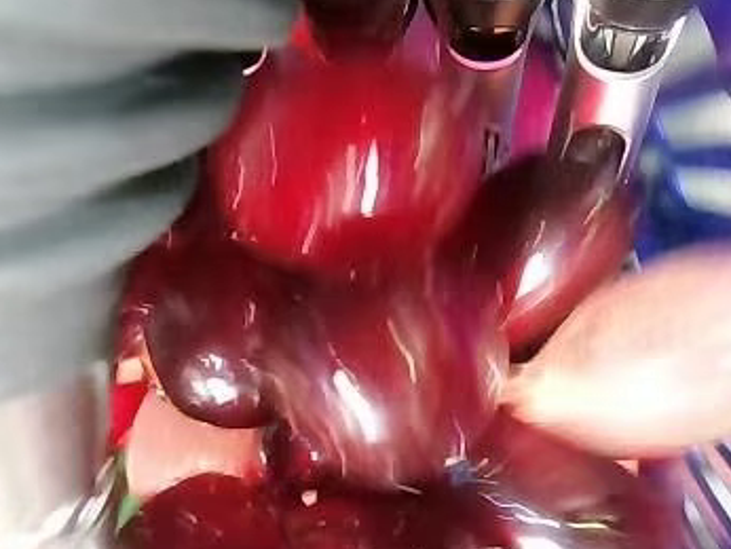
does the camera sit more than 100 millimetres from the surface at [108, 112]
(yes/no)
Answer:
no
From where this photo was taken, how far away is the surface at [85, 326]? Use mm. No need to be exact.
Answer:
about 71 millimetres
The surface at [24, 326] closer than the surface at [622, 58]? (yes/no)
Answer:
yes
